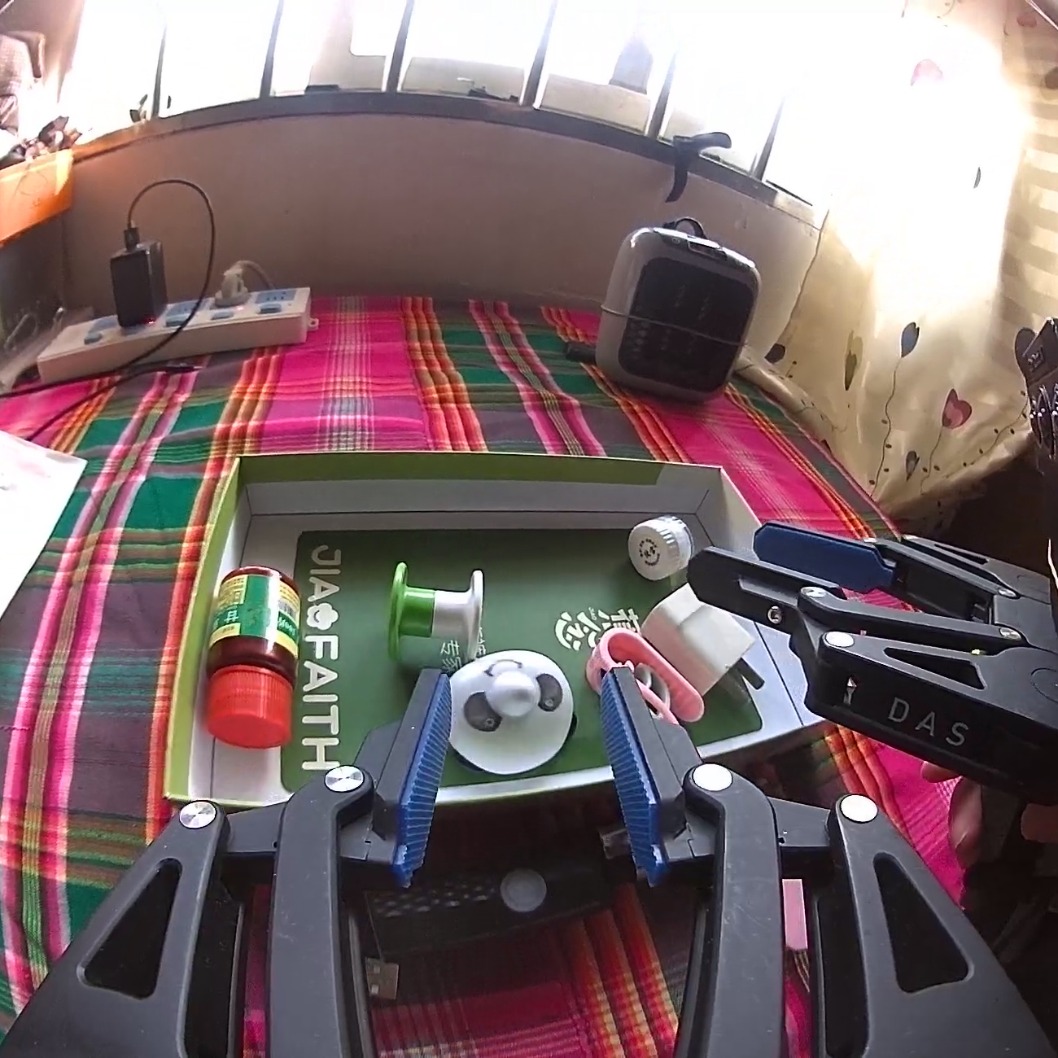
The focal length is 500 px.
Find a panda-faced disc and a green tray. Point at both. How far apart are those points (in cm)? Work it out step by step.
Panda-faced disc: pixel (512, 721), depth: about 15.2 cm
Green tray: pixel (459, 481), depth: about 22.6 cm
Offset in the image plane: about 8.9 cm
Depth offset = 22.6 - 15.2 = 7.4 cm
Straight-line distance = sqrt(offset in the image plane^2 + depth offset^2) = sqrt(8.9^2 + 7.4^2) = 11.6 cm
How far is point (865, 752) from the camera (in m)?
0.185
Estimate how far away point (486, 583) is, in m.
0.213
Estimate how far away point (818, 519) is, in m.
0.313
